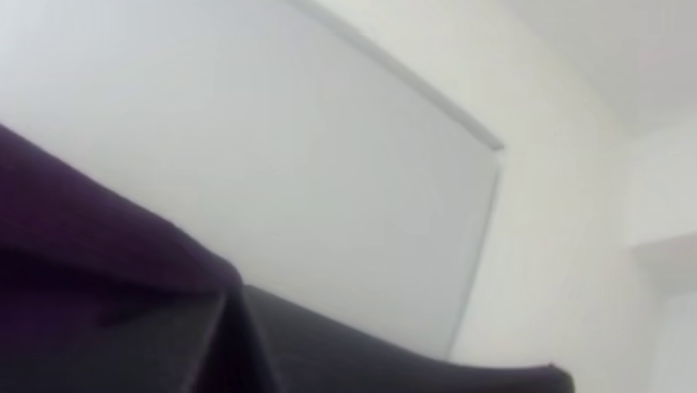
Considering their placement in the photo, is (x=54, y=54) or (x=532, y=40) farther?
(x=532, y=40)

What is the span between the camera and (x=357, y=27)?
784 mm

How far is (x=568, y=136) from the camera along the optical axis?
1056 mm

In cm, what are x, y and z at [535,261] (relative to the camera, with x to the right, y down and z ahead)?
(38.2, 13.1, 90.8)

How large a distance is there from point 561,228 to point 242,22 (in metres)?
0.770

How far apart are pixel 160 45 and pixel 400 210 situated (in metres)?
0.441

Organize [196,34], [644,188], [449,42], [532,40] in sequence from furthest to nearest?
[644,188], [532,40], [449,42], [196,34]

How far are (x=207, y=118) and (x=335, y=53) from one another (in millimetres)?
251

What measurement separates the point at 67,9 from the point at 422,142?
600 mm

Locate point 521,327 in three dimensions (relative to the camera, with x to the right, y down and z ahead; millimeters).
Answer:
(343, 248, 858)

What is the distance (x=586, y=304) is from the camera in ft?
3.235

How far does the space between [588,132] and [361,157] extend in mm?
718

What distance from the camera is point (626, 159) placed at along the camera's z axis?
121.4 cm

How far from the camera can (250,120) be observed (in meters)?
0.651

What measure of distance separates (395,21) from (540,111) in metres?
0.414

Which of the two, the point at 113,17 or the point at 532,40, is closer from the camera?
the point at 113,17

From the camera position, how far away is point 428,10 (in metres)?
0.893

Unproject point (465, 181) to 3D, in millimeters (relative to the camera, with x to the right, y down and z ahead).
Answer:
(215, -26, 854)

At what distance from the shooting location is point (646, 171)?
126.6 cm

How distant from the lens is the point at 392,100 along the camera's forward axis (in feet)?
2.602

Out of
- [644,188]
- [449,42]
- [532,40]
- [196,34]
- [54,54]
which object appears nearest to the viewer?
[54,54]

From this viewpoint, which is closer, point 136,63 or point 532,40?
point 136,63

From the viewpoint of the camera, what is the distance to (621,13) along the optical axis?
3.021ft
